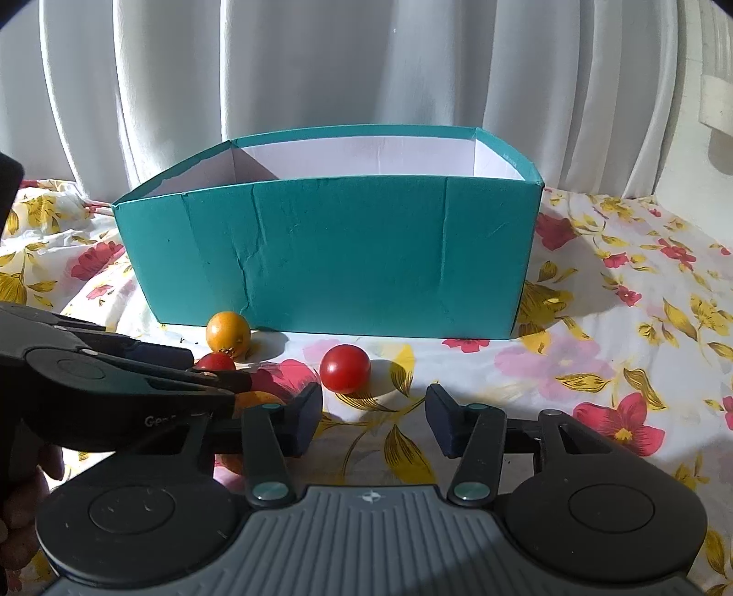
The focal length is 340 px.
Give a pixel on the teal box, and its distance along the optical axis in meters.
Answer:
[330,257], 0.195 meters

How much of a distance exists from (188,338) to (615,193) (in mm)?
678

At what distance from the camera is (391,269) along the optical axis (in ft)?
0.645

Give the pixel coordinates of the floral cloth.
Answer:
[596, 349]

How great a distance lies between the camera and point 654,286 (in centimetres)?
26.2

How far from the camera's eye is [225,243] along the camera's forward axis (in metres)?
0.195

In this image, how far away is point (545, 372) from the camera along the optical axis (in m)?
0.197

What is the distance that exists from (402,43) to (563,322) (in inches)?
14.82

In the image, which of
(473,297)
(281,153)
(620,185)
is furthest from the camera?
(620,185)

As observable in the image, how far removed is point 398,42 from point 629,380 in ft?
1.438

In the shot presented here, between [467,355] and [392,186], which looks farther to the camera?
[467,355]

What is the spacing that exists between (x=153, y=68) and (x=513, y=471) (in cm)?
54.4

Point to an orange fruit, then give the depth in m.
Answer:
[228, 335], 0.202 m

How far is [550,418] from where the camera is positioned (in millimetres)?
83

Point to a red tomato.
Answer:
(345,368)

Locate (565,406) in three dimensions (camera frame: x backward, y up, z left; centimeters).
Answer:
(-17.5, -5.8, -11.6)

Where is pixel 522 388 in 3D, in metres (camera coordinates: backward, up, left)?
(-0.189, -0.048, -0.092)

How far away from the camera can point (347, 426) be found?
0.178 m

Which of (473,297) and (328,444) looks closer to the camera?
(328,444)

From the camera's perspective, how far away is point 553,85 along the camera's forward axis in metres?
0.353

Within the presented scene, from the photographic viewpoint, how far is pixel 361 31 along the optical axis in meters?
0.322
